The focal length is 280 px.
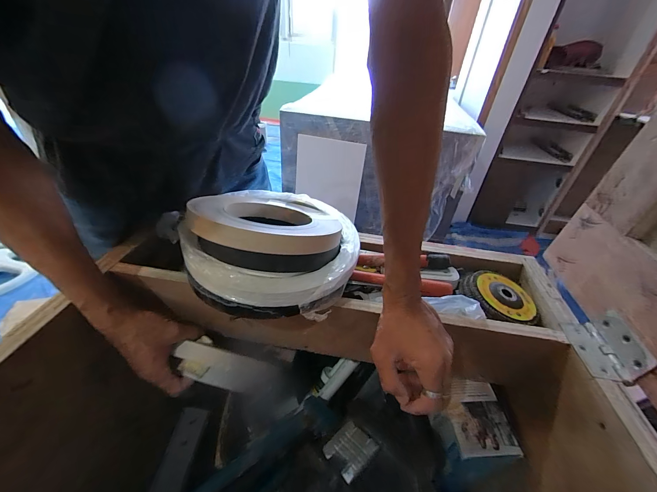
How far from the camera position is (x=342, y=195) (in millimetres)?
1264

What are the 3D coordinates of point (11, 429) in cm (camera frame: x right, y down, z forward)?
(-32.7, 18.9, 28.9)

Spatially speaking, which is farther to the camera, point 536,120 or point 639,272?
point 536,120

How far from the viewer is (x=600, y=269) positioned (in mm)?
381

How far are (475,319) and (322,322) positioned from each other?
0.201m

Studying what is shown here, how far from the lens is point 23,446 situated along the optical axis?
0.996 ft

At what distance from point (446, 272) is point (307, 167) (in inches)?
36.89

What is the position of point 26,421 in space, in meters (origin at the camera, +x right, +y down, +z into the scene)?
(-0.324, 0.188, 0.302)

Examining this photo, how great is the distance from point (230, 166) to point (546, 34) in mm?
1650

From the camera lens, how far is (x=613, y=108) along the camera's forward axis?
145.9cm

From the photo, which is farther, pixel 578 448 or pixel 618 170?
pixel 618 170

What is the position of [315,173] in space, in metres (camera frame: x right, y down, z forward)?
(-0.058, -0.326, 1.262)

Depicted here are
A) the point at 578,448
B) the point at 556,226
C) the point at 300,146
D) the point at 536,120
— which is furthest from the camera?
the point at 536,120

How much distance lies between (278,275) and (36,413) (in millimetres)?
304

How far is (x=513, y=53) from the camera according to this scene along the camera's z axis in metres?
1.362

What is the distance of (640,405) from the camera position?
0.991 ft

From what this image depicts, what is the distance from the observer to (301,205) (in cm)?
46.0

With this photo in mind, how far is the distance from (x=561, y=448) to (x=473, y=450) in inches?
4.03

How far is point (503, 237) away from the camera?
1965 mm

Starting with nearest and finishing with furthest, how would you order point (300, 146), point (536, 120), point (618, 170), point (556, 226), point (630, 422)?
point (630, 422) → point (618, 170) → point (300, 146) → point (556, 226) → point (536, 120)

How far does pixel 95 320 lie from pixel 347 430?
331mm

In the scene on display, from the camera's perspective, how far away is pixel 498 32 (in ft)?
4.451

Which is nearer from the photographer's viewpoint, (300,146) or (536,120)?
(300,146)
